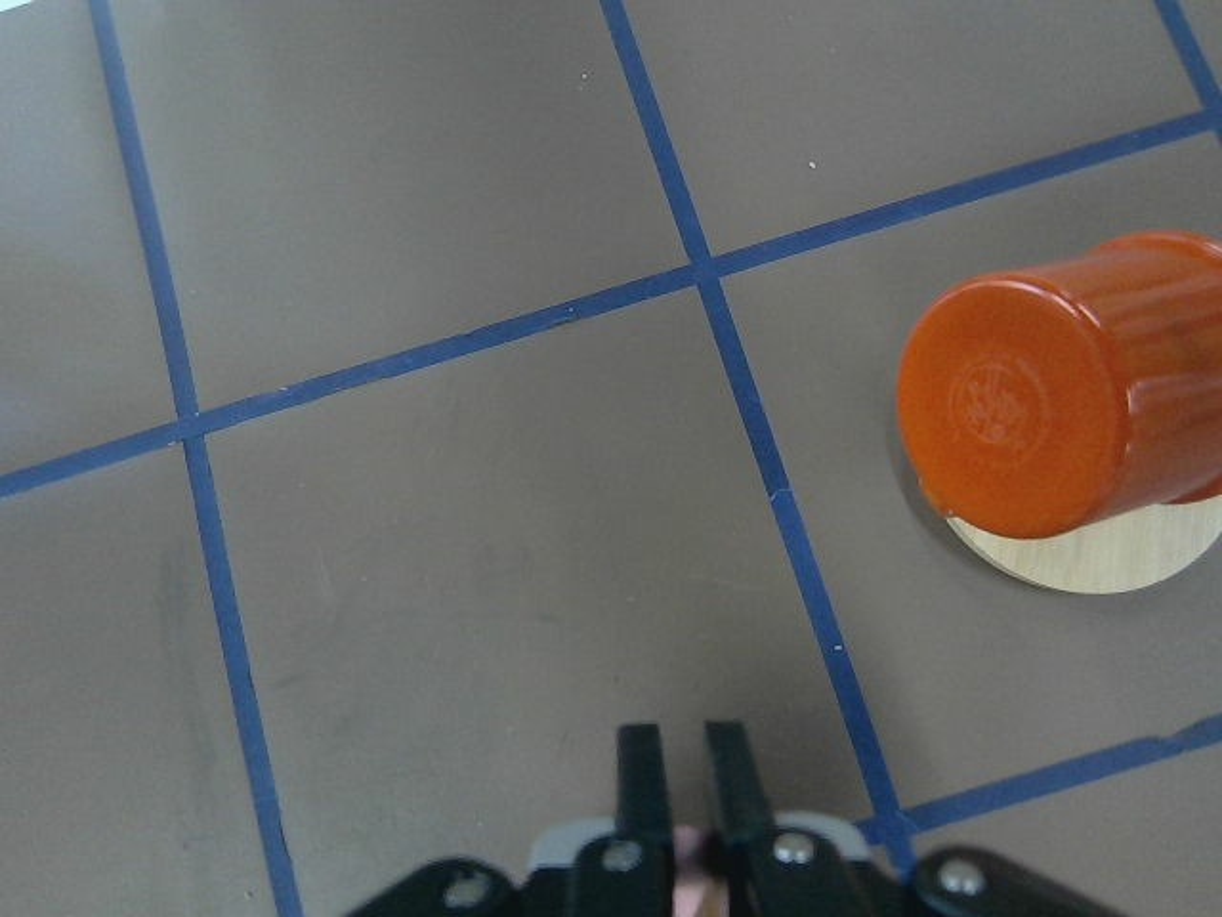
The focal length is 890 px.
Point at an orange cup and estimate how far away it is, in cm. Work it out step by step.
Pixel: (1070, 411)
Edge pixels: (1041, 266), (1106, 516)
Apparent size = sqrt((1106 - 1041)^2 + (516 - 266)^2) = 258 px
Actual size ≈ 6.0 cm
Depth = focal length * actual size / apparent size = 890 * 6.0 / 258 = 20.7 cm
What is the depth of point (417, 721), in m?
0.36
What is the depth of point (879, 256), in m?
0.38
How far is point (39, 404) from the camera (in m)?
0.40
